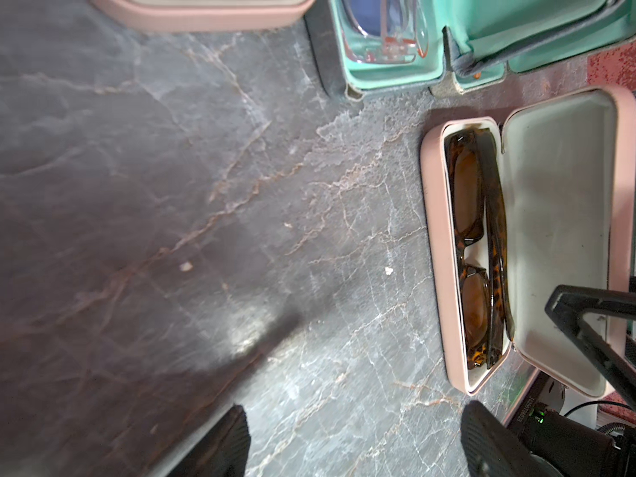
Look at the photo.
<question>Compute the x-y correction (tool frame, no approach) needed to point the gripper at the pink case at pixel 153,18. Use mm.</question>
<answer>The move is 54 mm to the left and 106 mm up.</answer>
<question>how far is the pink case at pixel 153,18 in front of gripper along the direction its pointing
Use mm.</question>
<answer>31 mm along the approach axis.</answer>
